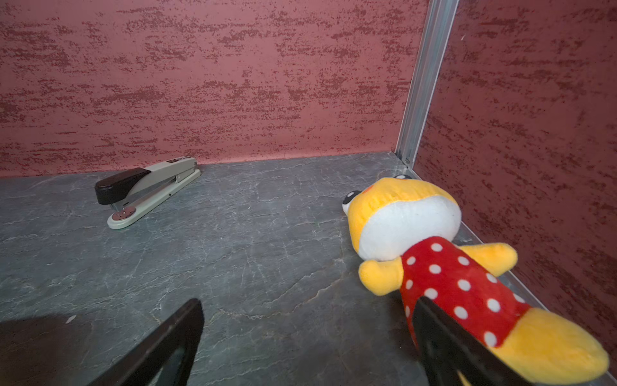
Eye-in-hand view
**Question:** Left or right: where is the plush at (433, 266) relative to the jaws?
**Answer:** Right, no doubt.

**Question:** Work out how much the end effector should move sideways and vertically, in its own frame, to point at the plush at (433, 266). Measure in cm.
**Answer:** It's 10.3 centimeters to the right and 4.2 centimeters down.

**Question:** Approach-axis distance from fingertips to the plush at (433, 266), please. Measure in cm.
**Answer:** Something like 6.8 centimeters.

